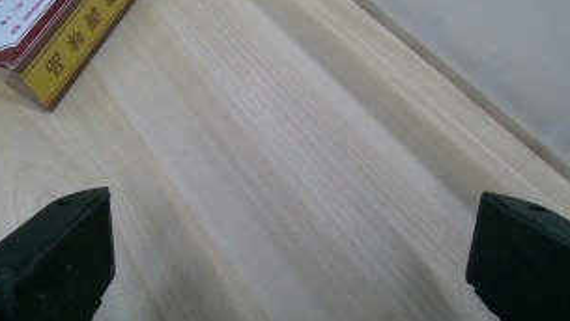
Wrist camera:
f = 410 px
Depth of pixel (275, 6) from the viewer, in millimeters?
161 mm
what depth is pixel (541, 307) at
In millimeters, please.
76 mm
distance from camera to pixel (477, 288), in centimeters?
9.3 cm
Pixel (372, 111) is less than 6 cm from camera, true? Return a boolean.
False
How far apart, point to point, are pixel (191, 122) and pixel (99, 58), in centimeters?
4.7 cm
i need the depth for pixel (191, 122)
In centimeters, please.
13.7 cm
